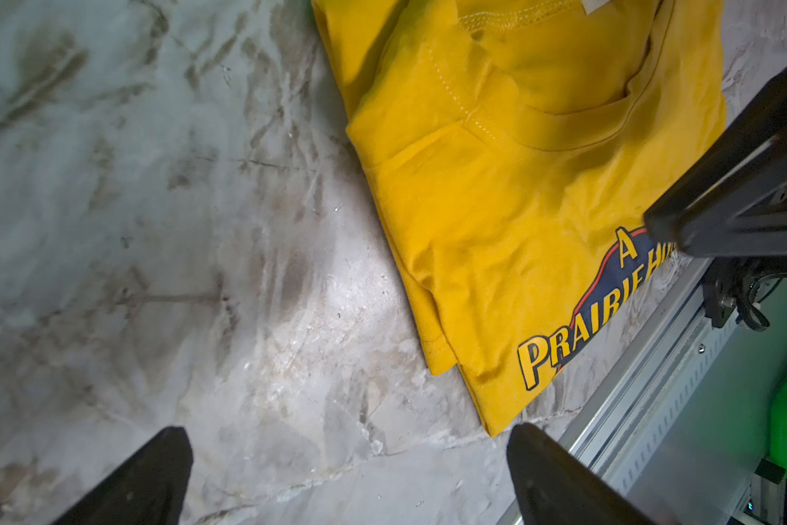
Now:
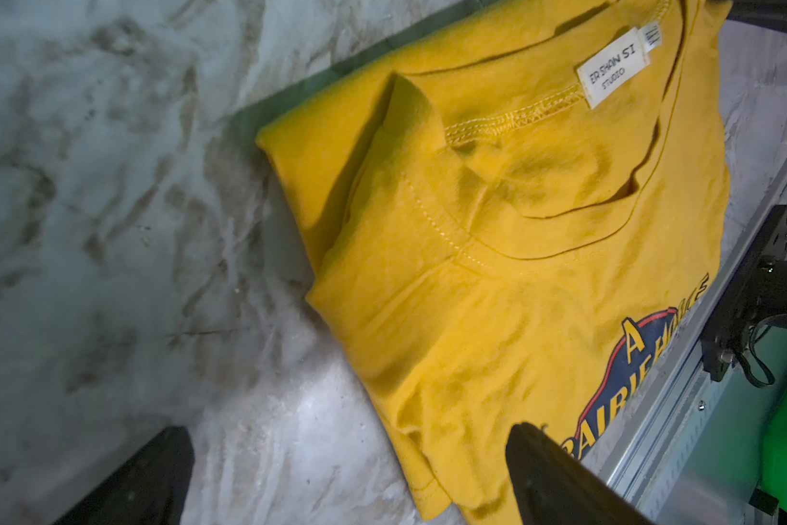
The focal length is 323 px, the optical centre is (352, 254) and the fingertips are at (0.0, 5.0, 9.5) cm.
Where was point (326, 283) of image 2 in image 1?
[362, 114]
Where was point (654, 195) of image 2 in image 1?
[646, 108]
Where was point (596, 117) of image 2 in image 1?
[591, 25]
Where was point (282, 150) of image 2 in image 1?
[332, 7]
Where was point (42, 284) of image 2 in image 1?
[156, 98]
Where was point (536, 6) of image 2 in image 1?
out of view
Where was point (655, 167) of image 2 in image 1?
[648, 82]
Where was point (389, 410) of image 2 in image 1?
[406, 252]
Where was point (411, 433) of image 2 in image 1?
[424, 279]
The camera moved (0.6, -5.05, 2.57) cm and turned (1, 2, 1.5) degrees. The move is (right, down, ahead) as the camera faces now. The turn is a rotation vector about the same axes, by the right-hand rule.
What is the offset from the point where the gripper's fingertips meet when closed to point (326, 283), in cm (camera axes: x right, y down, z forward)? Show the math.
In image 1: (362, 114)
Lens distortion: small, but non-square pixels can throw off triangulation
Depth ≈ 9.5 cm
Right of the camera = (x − centre x) × depth ÷ focal length = (326 − 352) × 9.5 ÷ 323 = -0.8 cm
Down from the camera = (y − centre y) × depth ÷ focal length = (283 − 254) × 9.5 ÷ 323 = 0.9 cm
From the fingertips = (right, down, depth) − fingertips = (-0.8, 0.9, 9.5) − (0.0, 5.0, 9.5) = (-0.8, -4.1, 0.0) cm
Would the fingertips close on that exact spot? no
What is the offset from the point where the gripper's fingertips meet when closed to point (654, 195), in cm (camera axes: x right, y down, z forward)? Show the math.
In image 1: (646, 108)
Lens distortion: small, but non-square pixels can throw off triangulation
Depth ≈ 18.4 cm
Right of the camera ≈ 17.2 cm
Down from the camera ≈ -3.2 cm
From the fingertips = (right, down, depth) − fingertips = (17.2, -3.2, 18.4) − (0.0, 5.0, 9.5) = (17.2, -8.2, 8.9) cm
Would the fingertips close on that exact spot? no
